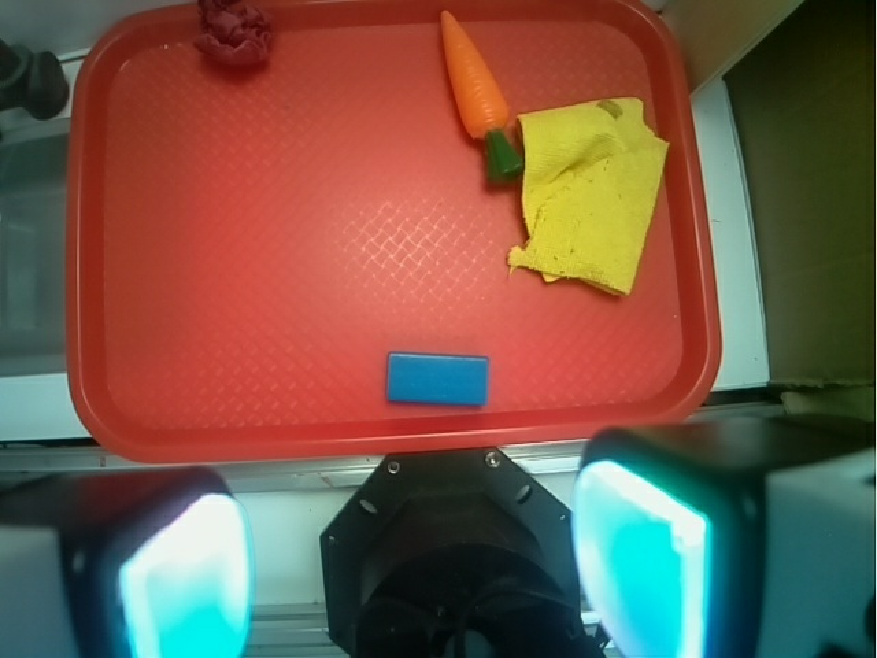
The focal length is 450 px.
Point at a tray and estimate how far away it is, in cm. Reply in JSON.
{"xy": [82, 274], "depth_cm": 27.8}
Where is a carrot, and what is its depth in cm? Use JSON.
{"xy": [476, 82], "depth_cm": 27.7}
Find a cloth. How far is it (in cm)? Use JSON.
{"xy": [589, 199], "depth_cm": 27.9}
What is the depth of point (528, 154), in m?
0.271
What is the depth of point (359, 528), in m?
0.269
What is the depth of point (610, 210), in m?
0.280
